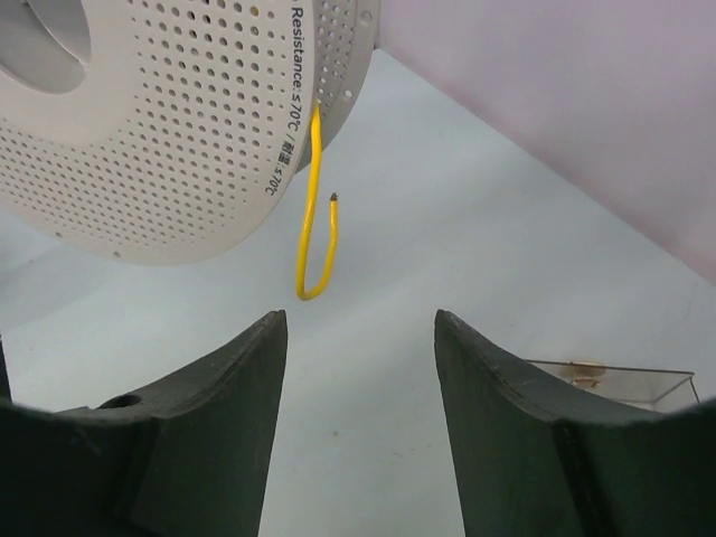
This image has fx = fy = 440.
Looking through the camera, the spot at (501, 430) is about 79 millimetres away.
Between the spot at (187, 114) and the spot at (488, 280), the one lying at greater depth is the spot at (488, 280).
Seen from the camera, the spot at (347, 488) lies at a depth of 373 millimetres.
The segment joining the spot at (224, 501) and the spot at (180, 68) has a length of 118 millimetres.
From the viewpoint, the spot at (180, 68) is farther than the spot at (224, 501) by approximately 45 millimetres.
